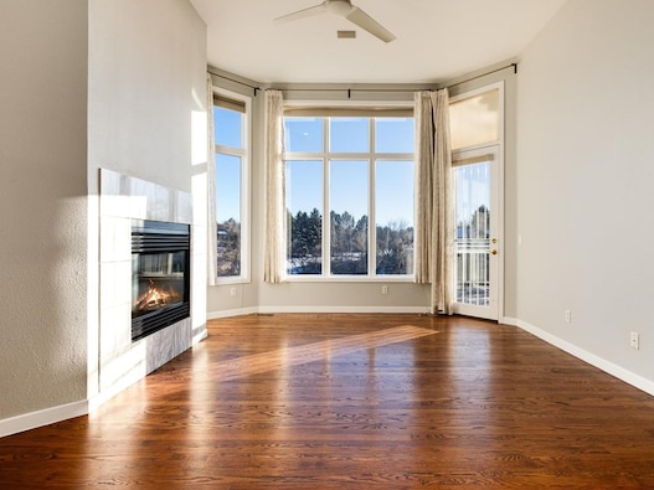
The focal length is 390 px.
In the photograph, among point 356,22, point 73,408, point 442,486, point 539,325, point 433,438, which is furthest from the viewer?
point 539,325

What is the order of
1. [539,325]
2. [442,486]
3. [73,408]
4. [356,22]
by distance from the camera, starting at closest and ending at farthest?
[442,486], [73,408], [356,22], [539,325]

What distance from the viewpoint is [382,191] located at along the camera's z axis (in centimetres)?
569

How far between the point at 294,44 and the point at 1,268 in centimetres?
359

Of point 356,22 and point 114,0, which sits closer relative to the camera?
point 114,0

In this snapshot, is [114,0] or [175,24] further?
[175,24]

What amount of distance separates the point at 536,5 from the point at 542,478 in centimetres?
399

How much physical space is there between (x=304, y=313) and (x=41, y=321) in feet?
11.8

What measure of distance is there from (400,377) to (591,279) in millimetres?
1835

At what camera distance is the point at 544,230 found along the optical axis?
4.00m

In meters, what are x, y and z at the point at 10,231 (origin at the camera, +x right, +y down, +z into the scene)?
(-1.67, -0.07, 2.16)

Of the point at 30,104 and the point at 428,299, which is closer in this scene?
the point at 30,104

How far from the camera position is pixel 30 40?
7.25 ft

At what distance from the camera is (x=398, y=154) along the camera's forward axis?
563 cm

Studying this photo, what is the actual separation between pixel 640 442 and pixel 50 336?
3226mm

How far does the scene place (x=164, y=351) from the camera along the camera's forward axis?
3327mm

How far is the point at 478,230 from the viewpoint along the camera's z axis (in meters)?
5.08

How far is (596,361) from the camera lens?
10.1 feet

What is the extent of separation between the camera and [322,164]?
5.72 meters

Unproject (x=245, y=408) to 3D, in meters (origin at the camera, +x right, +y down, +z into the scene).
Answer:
(-0.50, 1.00, 2.40)

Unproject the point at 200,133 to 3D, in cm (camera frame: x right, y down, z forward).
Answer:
(-128, -114, 405)

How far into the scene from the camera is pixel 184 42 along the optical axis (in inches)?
145

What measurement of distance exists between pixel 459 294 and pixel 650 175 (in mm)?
3041
